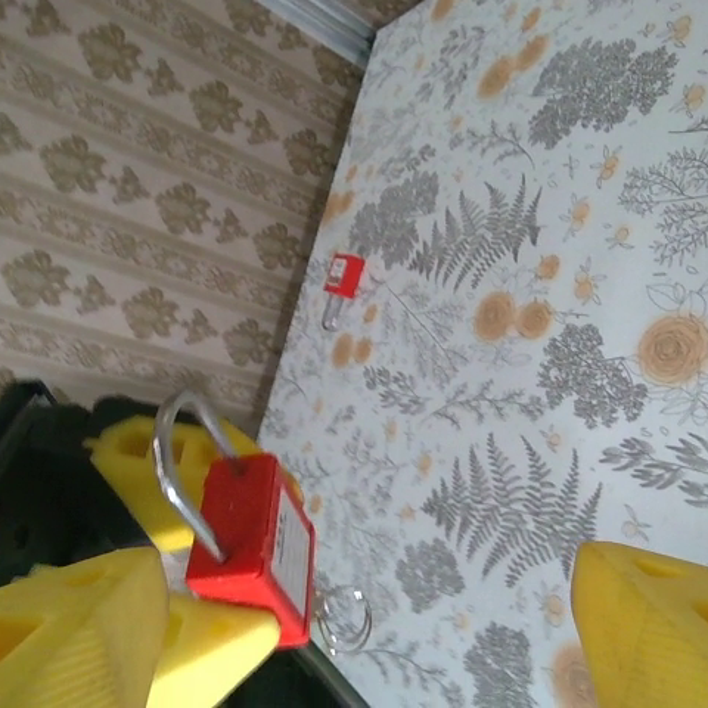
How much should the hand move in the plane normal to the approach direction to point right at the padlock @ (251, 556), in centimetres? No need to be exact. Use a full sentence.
Aligning the claw with the padlock @ (251, 556) in the end effector's frame takes 3 cm left and 4 cm down.
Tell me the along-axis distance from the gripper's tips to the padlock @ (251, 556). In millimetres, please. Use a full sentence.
Projected onto the approach axis, the distance from the fingertips to the padlock @ (251, 556) comes to 40 mm.
